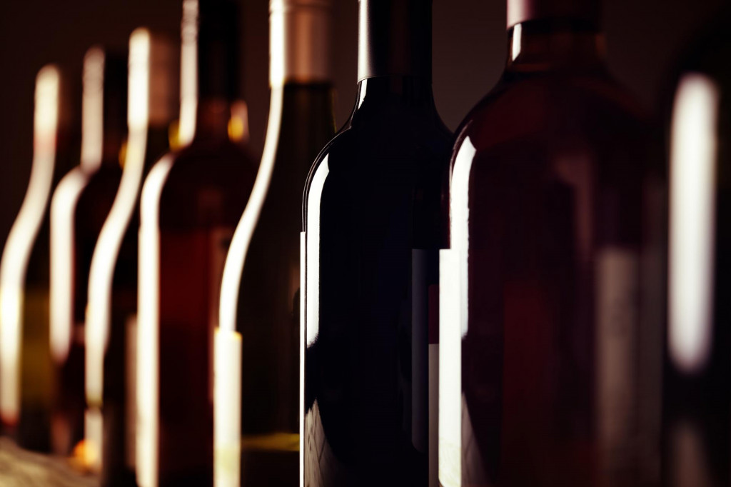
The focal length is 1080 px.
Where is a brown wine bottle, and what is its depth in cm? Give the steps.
Pixel: (82, 234)
Endpoints: (56, 450), (105, 53)
Size in the image = sqrt((105 - 56)**2 + (450 - 53)**2) = 400 px
Physical size ~ 29.3 cm
Distance from the camera = focal length * physical size / size in the image = 1080 * 29.3 / 400 = 79.1 cm
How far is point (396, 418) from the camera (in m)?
0.497
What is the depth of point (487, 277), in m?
0.469
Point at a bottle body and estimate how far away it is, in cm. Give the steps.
Pixel: (372, 290)
Endpoints: (358, 483), (387, 76)
Size in the image = sqrt((387 - 358)**2 + (483 - 76)**2) = 408 px
Physical size ~ 18.9 cm
Distance from the camera = focal length * physical size / size in the image = 1080 * 18.9 / 408 = 50.0 cm
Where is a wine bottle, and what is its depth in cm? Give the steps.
Pixel: (121, 263)
Endpoints: (103, 482), (150, 32)
Size in the image = sqrt((150 - 103)**2 + (482 - 32)**2) = 452 px
Physical size ~ 30.1 cm
Distance from the camera = focal length * physical size / size in the image = 1080 * 30.1 / 452 = 71.9 cm
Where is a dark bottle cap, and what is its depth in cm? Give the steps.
Pixel: (116, 94)
Endpoints: (115, 52), (116, 139)
Size in the image = sqrt((116 - 115)**2 + (139 - 52)**2) = 87 px
Physical size ~ 6.3 cm
Distance from the camera = focal length * physical size / size in the image = 1080 * 6.3 / 87 = 78.2 cm
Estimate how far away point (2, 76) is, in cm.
104.8
